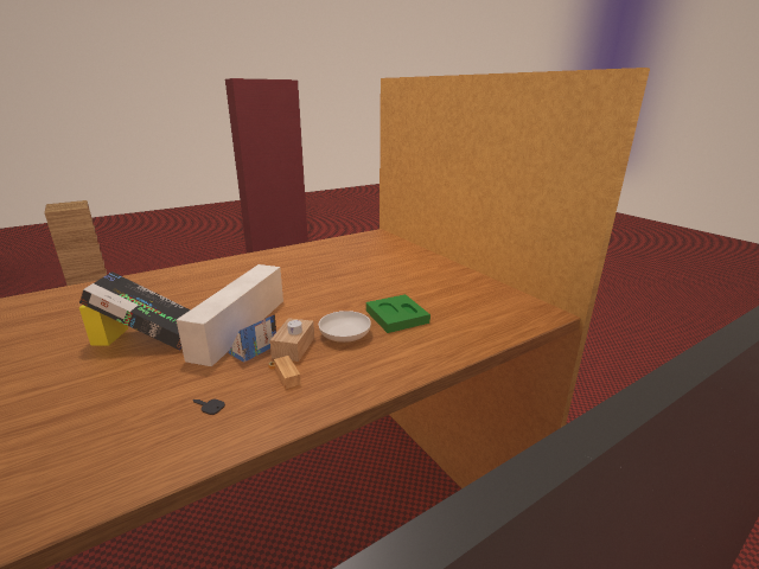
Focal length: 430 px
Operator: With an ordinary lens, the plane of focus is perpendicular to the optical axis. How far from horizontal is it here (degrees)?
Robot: 66°.
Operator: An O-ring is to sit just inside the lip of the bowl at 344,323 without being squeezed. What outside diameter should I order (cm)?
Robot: 9.4 centimetres.
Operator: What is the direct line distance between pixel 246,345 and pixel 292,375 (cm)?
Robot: 11.3 centimetres.
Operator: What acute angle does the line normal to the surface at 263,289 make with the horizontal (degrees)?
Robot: 0°.
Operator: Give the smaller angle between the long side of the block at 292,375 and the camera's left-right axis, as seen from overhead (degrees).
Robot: 62°.
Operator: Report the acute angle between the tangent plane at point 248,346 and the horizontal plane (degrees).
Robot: 89°.
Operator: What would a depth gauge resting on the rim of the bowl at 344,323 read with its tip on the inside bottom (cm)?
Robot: 2.0 centimetres.
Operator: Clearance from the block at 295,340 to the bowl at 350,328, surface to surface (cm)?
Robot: 0.9 centimetres.
